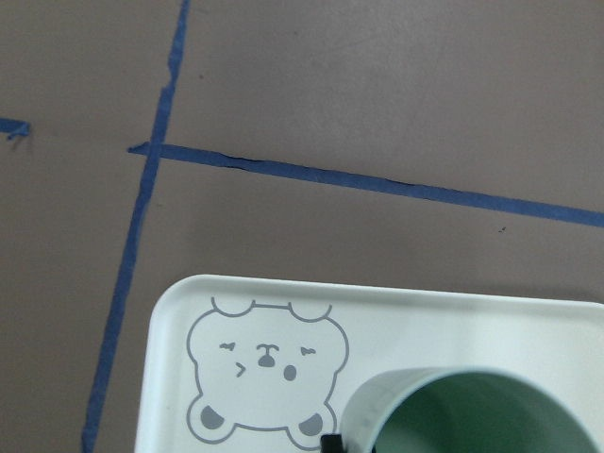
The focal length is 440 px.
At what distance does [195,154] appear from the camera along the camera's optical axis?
0.976ft

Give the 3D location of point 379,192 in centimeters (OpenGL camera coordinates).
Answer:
(5.2, 2.2, -29.6)

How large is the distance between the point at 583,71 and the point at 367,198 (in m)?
0.181

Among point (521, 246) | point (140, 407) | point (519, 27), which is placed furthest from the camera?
point (519, 27)

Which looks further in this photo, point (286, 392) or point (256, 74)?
point (256, 74)

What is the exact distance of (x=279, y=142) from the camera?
0.299 meters

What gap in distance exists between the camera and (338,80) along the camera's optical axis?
12.03 inches

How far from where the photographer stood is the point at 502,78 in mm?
307

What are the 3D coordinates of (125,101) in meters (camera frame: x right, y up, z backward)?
(-0.122, 0.085, -0.301)

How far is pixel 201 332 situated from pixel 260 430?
0.071 meters

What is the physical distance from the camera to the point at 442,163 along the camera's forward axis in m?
0.299

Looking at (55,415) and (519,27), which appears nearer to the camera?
(55,415)

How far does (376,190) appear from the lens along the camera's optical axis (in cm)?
29.6

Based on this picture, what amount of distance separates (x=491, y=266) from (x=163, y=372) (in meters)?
0.223

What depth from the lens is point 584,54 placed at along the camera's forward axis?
1.019 ft

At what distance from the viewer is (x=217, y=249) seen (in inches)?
11.38

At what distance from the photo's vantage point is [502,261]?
0.953 feet

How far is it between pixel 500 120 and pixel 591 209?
86 mm

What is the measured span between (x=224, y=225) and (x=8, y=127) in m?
0.163

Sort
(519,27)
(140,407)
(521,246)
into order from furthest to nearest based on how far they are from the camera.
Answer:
(519,27), (521,246), (140,407)

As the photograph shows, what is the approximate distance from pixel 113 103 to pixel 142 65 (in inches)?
1.32

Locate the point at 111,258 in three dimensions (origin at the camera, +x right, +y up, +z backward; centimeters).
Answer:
(-12.6, -2.2, -28.8)
